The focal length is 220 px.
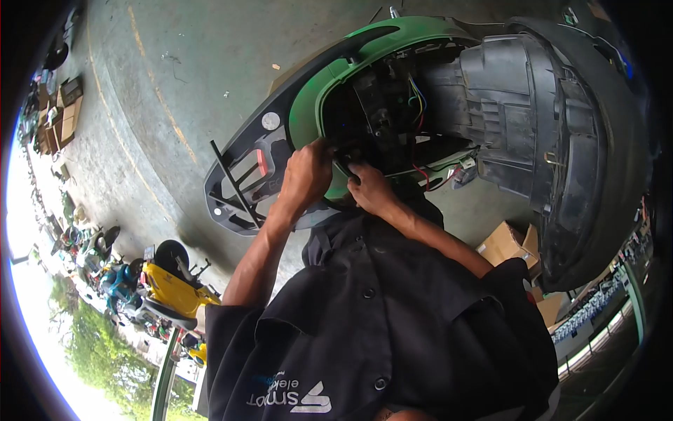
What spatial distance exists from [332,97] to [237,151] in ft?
0.732

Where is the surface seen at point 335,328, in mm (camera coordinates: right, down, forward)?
(-3, 125, 200)

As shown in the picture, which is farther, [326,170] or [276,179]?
[276,179]

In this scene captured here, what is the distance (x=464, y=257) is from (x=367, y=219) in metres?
0.191

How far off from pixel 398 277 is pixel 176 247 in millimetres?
2514

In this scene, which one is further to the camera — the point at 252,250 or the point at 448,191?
the point at 448,191

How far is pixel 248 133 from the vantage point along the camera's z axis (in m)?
0.337

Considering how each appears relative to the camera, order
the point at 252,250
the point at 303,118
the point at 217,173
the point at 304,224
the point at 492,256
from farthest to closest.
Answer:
the point at 492,256 → the point at 304,224 → the point at 303,118 → the point at 217,173 → the point at 252,250

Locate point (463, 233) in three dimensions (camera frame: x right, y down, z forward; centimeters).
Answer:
(111.0, 22.2, 167.8)

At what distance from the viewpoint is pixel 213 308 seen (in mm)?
273

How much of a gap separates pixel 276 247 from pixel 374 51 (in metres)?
0.413

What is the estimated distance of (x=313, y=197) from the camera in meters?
0.318

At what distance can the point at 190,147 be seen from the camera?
1.308 meters

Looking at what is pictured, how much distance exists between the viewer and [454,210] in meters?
1.583

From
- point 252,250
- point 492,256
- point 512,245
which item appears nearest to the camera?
point 252,250

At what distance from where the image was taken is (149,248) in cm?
147.3

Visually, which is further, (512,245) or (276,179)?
(512,245)

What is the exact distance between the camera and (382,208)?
377 mm

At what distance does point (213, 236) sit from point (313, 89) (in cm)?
199.8

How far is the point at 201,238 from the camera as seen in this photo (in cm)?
196.7

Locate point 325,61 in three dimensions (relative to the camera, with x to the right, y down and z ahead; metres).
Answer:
(-0.021, -0.256, 0.314)

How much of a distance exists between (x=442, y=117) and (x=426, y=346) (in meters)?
0.494

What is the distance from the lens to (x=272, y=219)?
0.309 m
